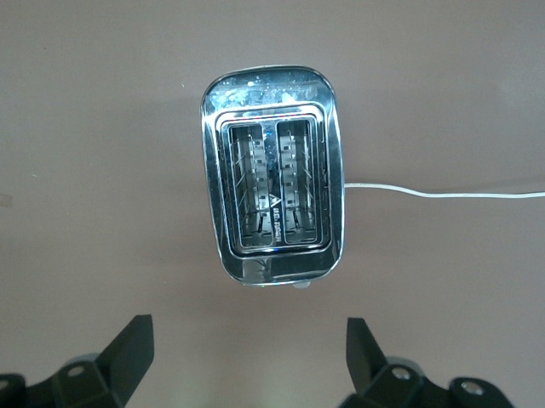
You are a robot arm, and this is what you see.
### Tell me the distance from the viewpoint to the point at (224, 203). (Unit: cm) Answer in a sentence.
It's roughly 37.5 cm from the lens.

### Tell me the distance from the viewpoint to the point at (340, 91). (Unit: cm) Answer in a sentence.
It's roughly 52.0 cm from the lens.

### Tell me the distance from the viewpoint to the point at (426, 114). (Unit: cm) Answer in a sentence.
It's roughly 52.9 cm from the lens.

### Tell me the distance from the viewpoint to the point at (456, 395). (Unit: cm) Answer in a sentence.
It's roughly 9.5 cm from the lens.

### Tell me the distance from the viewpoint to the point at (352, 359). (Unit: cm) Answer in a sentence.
It's roughly 13.7 cm from the lens.

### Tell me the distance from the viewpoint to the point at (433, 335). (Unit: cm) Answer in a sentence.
It's roughly 62.1 cm from the lens.

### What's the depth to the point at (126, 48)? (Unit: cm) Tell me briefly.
50.2 cm.

